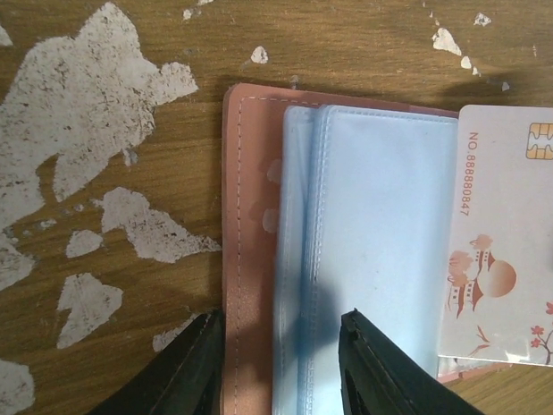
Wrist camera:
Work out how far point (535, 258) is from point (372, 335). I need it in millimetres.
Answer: 75
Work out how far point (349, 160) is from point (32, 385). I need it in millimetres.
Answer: 93
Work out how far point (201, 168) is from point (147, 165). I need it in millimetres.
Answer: 13
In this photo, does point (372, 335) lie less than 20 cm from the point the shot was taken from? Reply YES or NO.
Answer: YES
